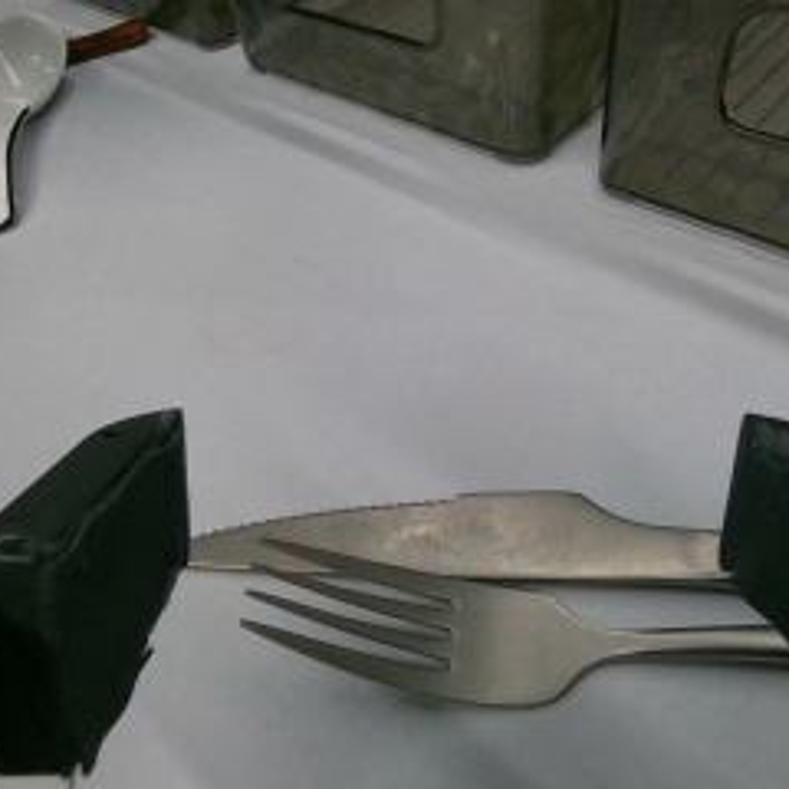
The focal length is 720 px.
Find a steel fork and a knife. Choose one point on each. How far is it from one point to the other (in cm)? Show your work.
Steel fork: pixel (507, 649), depth ≈ 13.3 cm
Knife: pixel (514, 534), depth ≈ 14.8 cm
Offset across the image ≈ 1.9 cm
Depth offset = 14.8 - 13.3 = 1.5 cm
Distance = √(offset across the image² + depth offset²) = √(1.9² + 1.5²) = 2.4 cm
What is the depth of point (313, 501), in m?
0.16
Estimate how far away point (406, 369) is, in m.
0.18
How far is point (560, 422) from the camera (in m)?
0.17
